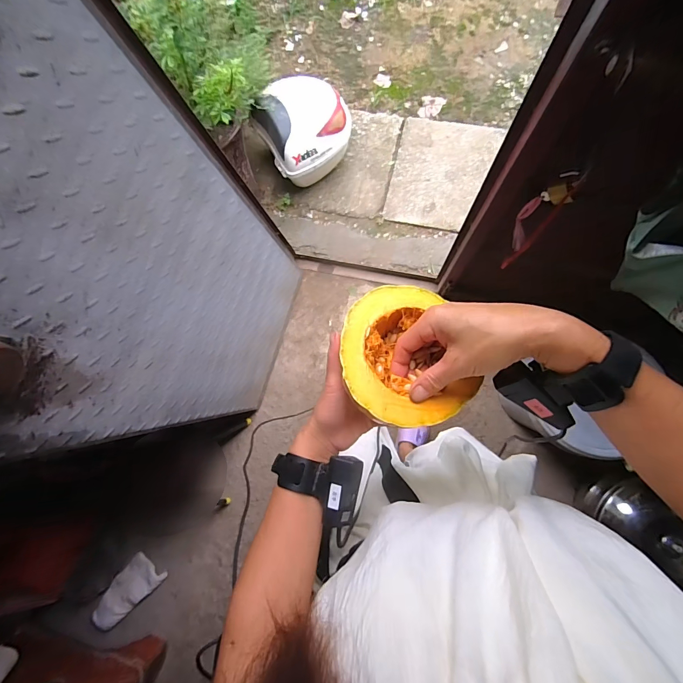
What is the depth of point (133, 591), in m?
1.361
